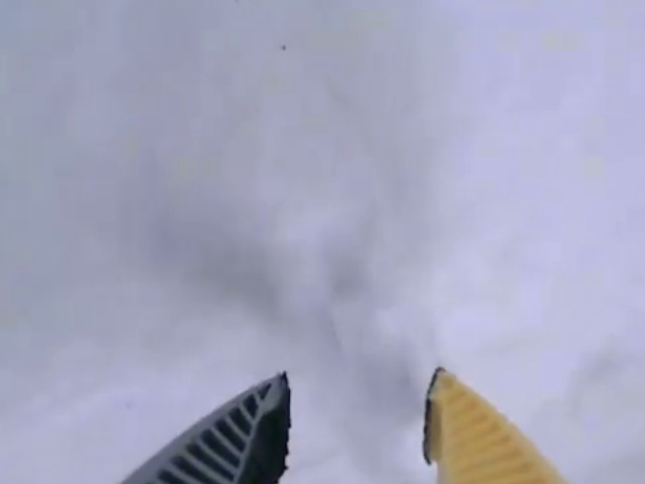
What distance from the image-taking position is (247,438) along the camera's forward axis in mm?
103

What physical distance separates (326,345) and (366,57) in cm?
6.9

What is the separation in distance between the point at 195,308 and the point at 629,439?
12.9 centimetres

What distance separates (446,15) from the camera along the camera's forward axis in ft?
0.457

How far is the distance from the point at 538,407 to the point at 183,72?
0.412ft

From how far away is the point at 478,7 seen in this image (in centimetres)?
14.0

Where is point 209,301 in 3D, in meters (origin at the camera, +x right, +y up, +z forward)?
(-0.027, -0.014, 0.141)

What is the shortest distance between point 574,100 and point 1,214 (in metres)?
0.135

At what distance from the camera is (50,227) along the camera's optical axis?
133 millimetres

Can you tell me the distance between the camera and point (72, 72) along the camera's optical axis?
128 millimetres

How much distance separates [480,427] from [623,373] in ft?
0.263

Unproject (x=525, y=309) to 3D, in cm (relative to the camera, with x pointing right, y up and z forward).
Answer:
(5.3, -1.8, 15.6)

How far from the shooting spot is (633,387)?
6.58 inches

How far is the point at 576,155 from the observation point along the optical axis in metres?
0.151

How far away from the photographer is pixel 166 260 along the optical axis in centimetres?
13.8

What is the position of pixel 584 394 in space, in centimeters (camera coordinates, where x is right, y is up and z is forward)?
(7.3, -4.2, 16.5)

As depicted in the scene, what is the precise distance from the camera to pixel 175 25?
130 mm

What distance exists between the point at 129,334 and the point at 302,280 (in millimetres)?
42
